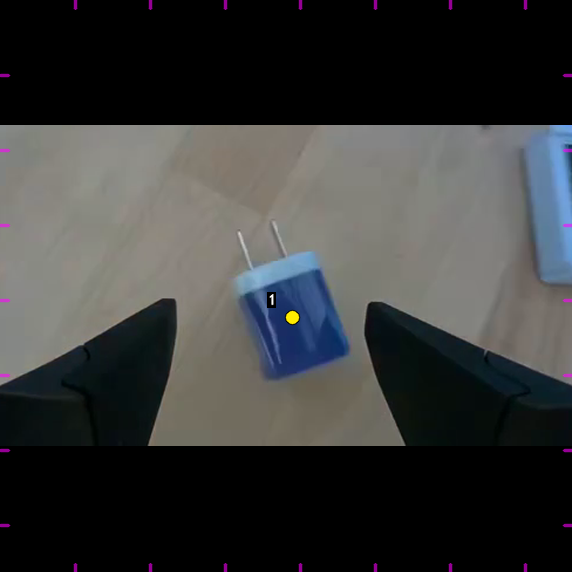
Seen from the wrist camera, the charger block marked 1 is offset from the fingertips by 8 mm right.
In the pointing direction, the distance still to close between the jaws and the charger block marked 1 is 8 mm.
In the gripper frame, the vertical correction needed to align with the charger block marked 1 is 5 mm down.
